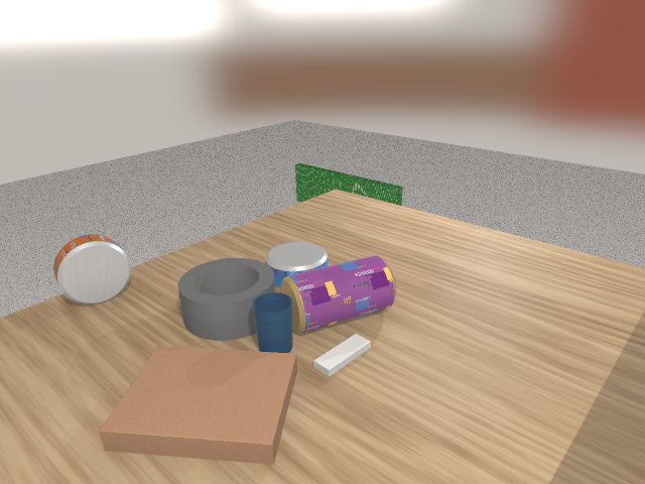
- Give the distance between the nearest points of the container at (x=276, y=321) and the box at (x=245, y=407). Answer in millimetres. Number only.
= 20
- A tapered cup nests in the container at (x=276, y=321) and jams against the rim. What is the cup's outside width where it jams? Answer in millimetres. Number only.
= 40
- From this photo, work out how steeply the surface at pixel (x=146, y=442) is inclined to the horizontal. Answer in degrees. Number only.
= 90
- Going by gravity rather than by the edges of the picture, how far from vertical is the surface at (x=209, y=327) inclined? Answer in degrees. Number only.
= 0
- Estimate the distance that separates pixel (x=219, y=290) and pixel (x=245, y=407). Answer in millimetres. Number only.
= 228
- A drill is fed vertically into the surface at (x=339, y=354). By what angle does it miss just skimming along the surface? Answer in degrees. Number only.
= 89
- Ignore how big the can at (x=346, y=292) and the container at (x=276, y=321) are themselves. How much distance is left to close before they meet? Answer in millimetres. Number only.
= 6
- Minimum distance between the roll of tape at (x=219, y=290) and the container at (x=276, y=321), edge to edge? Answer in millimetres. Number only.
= 15
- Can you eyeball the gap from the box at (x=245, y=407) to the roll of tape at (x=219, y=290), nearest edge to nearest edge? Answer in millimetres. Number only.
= 44
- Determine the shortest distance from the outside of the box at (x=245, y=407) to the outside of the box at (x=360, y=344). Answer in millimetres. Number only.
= 17
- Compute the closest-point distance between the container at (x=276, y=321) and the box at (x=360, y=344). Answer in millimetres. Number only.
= 37
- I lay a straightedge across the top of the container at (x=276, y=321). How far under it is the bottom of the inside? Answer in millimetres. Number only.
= 53
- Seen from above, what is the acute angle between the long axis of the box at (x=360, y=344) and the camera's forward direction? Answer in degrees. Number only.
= 45
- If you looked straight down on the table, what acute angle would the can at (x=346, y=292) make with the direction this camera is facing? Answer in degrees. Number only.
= 65
